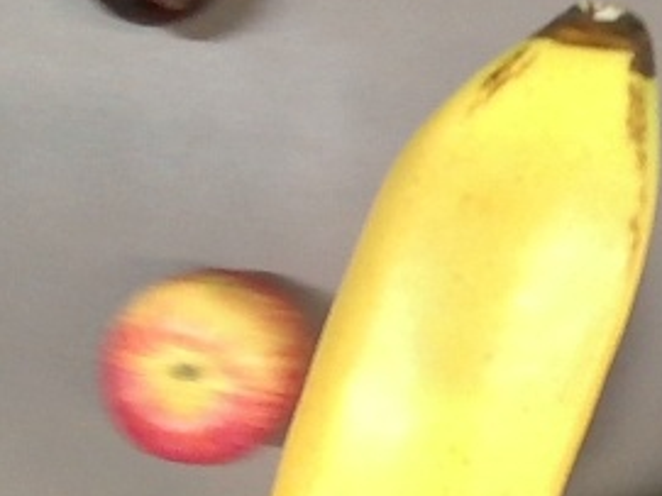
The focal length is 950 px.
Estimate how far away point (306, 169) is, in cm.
38.0
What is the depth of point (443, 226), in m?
0.113
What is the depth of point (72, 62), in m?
0.385
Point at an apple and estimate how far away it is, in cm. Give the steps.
Location: (203, 370)
Edge pixels: (207, 272), (207, 465)
Size in the image = 465 − 272 = 193 px
Actual size ≈ 7.0 cm
Distance = focal length × actual size ÷ size in the image = 950 × 7.0 ÷ 193 = 34.5 cm
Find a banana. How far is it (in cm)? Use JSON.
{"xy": [448, 494], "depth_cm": 11.5}
